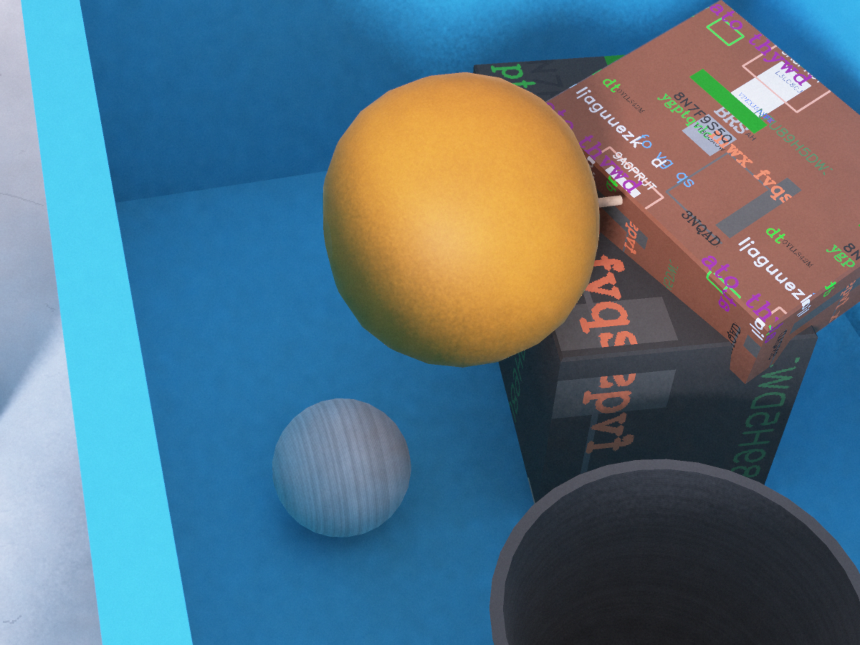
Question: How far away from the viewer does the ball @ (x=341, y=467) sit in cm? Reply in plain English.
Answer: The depth is 37.8 centimetres.

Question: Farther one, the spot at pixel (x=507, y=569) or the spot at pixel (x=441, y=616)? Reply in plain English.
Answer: The spot at pixel (x=441, y=616).

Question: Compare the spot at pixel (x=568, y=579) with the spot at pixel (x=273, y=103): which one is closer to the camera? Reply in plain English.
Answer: The spot at pixel (x=568, y=579) is closer.

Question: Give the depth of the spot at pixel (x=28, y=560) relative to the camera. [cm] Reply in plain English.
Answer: 40.0 centimetres from the camera.

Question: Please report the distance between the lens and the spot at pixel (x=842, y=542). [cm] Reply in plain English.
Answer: It's 41.1 centimetres away.

